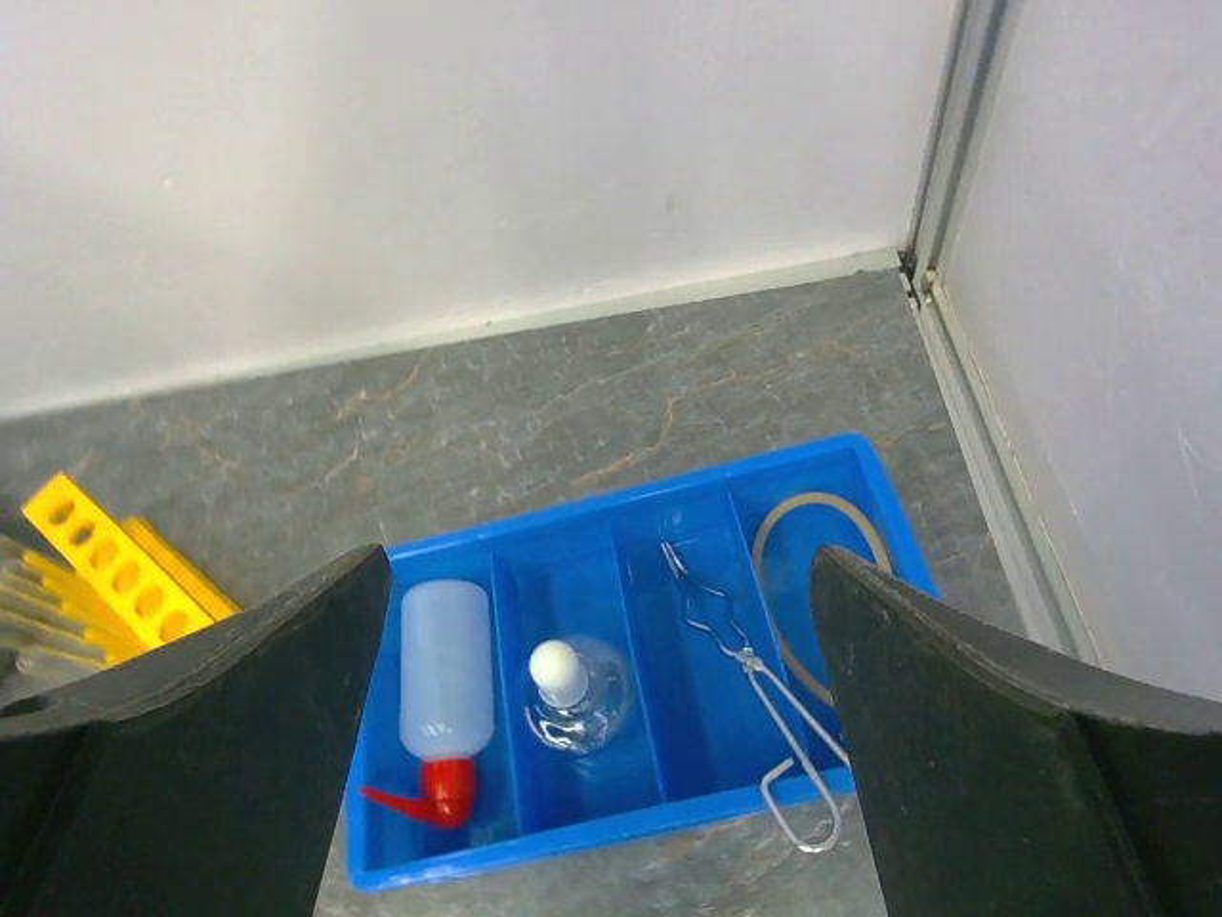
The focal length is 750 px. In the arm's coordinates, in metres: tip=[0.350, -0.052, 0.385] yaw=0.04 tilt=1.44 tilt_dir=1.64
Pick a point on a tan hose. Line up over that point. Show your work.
Tan hose: pixel (812, 497)
Spot straight below the gripper: (711, 793)
Offset right in the image: about 0.080 m
Offset up in the image: about 0.186 m
Image right, in the arm's axes = (cos(yaw), sin(yaw)) = (cos(0.04), sin(0.04)) = (0.999, 0.040)
Image up, in the arm's axes = (-sin(yaw), cos(yaw)) = (-0.040, 0.999)
Move = offset right * image right + offset up * image up = 0.080 * (0.999, 0.040) + 0.186 * (-0.040, 0.999) = (0.072, 0.189) m
Goal = tip + move = (0.350, -0.052) + (0.072, 0.189) = (0.422, 0.137) m
Length of the move = sqrt(0.072^2 + 0.189^2) = 0.202 m
Lined up before moving (within 0.02 m)? 0.202 >= 0.02, so no
